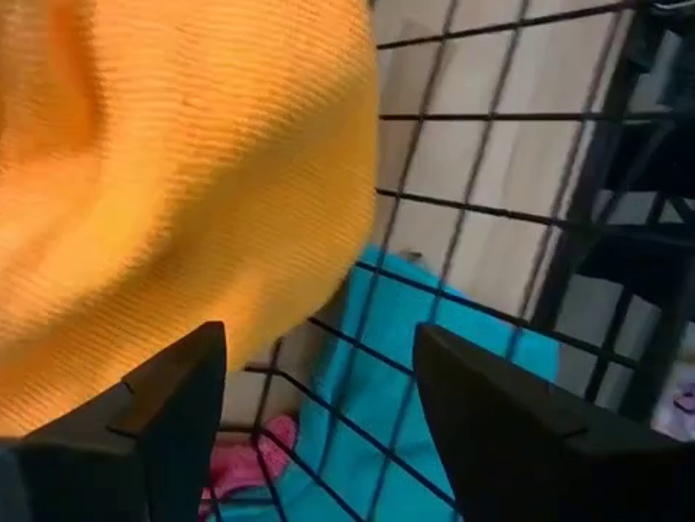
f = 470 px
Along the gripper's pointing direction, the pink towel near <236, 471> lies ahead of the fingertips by 0.07 meters.
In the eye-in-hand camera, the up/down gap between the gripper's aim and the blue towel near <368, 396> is 0.09 meters down.
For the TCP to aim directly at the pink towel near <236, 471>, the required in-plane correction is 0.03 meters to the left and 0.10 meters down.
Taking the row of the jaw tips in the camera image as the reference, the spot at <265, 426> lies below it.
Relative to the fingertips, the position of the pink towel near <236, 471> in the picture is lower.
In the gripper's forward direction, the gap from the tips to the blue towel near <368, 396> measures 0.10 meters.
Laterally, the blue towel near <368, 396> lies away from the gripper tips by 0.03 meters to the right.
